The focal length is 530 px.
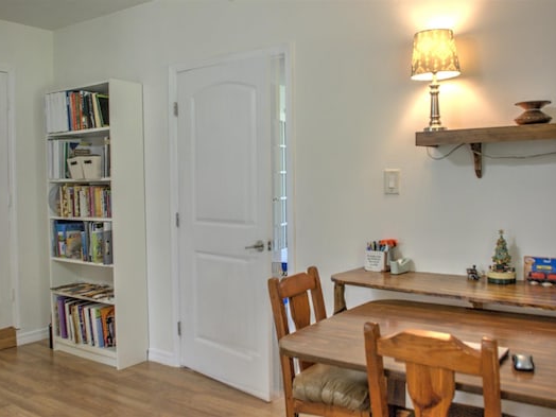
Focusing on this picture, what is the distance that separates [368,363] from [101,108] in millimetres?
3000

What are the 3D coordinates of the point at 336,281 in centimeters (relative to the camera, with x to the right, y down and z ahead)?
(28, 34, 251)

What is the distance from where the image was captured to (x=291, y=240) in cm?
309

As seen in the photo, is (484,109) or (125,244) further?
(125,244)

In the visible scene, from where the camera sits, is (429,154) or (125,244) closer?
(429,154)

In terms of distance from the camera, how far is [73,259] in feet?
13.4

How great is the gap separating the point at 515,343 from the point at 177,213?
2.46m

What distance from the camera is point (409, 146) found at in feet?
8.65

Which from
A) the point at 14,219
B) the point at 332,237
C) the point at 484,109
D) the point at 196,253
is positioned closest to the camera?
the point at 484,109

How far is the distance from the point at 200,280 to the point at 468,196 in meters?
1.85

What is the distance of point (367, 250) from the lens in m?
2.69

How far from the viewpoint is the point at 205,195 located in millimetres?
3487

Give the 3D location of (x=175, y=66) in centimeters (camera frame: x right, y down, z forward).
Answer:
(-69, -96, 363)

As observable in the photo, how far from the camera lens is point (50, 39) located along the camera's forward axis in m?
4.55

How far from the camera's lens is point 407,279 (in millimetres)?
2430

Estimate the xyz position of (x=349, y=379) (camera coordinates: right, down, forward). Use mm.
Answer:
(267, 636, 1978)

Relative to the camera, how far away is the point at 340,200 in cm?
289

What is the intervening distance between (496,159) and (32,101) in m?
3.69

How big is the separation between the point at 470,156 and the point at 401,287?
70 cm

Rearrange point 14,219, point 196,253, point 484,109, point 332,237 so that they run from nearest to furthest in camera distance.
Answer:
point 484,109 → point 332,237 → point 196,253 → point 14,219

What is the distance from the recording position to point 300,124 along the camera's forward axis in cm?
302

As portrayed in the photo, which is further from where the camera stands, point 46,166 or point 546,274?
point 46,166

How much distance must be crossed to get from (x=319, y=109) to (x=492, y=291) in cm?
135
